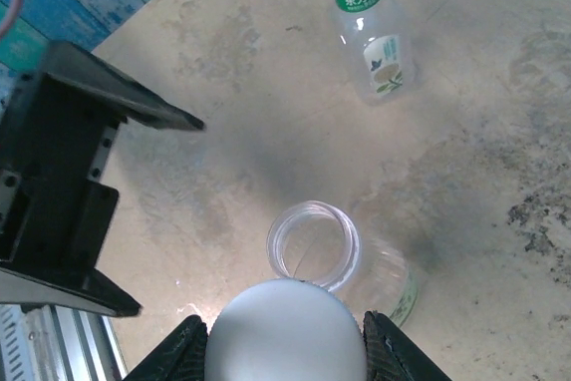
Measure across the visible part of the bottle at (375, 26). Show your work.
Real size ≈ 5.4 cm
Edge pixels: (339, 37), (404, 18)
Size in pixels = sqrt((404 - 339)^2 + (37 - 18)^2) = 68 px
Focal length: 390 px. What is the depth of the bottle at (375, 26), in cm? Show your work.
Depth = focal length * real size / size in pixels = 390 * 5.4 / 68 = 31.0 cm
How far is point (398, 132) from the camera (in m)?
0.381
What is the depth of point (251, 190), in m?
0.421
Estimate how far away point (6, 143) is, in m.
0.190
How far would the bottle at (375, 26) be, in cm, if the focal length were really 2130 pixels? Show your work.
Depth = focal length * real size / size in pixels = 2130 * 5.4 / 68 = 169.1 cm
